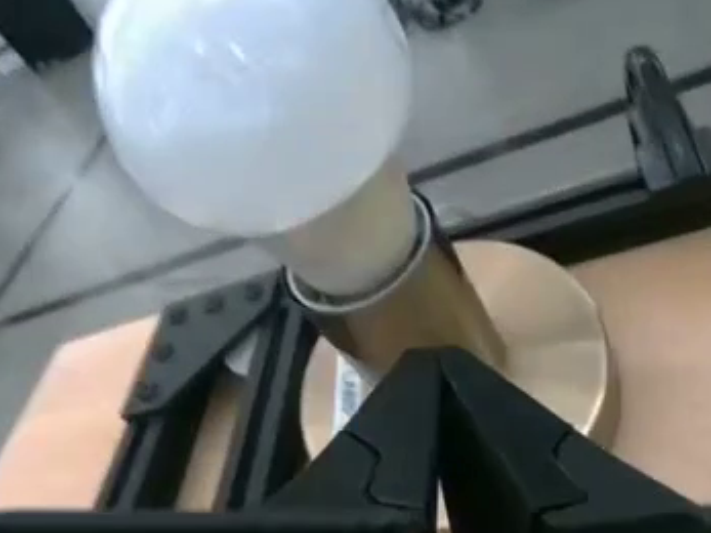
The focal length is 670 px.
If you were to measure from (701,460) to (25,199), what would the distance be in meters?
3.800

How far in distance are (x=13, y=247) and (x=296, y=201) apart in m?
3.356

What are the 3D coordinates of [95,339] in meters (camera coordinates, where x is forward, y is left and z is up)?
(0.355, 0.137, -0.038)

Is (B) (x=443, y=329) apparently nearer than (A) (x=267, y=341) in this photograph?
Yes

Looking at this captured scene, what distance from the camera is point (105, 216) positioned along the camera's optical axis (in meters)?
2.829

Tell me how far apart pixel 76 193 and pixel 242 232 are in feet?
10.935

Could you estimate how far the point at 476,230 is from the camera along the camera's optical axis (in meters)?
0.238

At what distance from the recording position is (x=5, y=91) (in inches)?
195.97

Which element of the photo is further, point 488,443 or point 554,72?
point 554,72

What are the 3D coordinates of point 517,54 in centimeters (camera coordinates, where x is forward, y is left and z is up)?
(213.8, -52.8, 69.0)

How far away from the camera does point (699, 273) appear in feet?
0.665

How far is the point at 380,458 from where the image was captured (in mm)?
68

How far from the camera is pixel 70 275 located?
2560mm

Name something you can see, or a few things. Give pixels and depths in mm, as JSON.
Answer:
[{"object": "round white bulb", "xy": [257, 70], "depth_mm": 106}]

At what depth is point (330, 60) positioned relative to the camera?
11.0cm

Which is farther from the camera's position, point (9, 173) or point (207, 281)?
point (9, 173)

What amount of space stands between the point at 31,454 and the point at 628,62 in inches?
11.96

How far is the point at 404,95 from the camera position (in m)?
0.122
